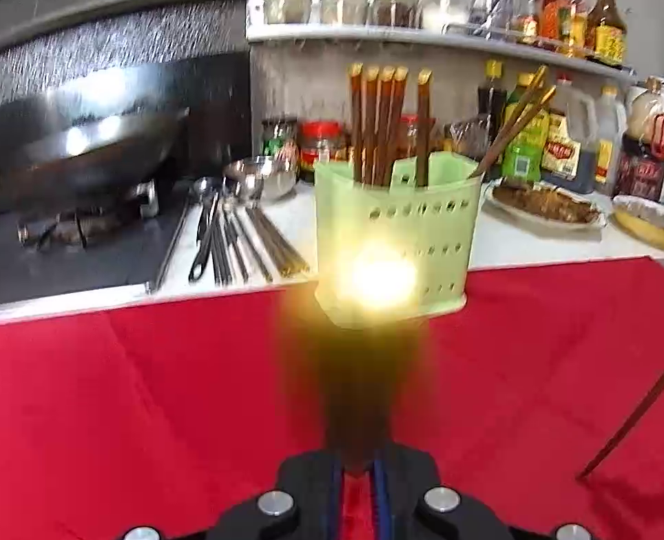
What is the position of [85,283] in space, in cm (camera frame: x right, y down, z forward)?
(-30.1, 0.8, 45.6)

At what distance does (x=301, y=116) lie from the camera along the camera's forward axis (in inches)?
31.47

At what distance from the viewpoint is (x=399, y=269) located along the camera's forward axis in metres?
0.365

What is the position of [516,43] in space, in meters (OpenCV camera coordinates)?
(0.349, -0.455, 0.693)

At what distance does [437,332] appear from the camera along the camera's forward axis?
14.83 inches

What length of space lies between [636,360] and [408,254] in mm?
250

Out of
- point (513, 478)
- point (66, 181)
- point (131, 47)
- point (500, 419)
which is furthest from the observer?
point (131, 47)

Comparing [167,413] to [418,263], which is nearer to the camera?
[167,413]

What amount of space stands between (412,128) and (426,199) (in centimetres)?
47.5

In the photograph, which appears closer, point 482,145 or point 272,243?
point 272,243

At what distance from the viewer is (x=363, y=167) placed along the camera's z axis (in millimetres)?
301

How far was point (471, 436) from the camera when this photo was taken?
26.7 cm

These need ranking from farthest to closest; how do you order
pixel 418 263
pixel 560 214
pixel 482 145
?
pixel 482 145
pixel 560 214
pixel 418 263

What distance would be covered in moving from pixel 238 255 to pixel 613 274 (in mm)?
492

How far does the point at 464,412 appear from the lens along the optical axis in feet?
0.947

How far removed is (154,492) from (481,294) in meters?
0.361

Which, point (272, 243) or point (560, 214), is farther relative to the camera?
point (560, 214)

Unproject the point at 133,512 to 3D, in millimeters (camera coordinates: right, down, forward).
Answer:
(-126, 145, 211)

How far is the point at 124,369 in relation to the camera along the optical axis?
32.9cm

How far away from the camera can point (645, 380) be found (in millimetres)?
303

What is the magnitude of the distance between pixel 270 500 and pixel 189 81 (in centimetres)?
80.5

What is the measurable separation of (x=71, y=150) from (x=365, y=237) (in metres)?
0.609

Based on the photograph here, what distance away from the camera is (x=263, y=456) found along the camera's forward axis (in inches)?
10.11
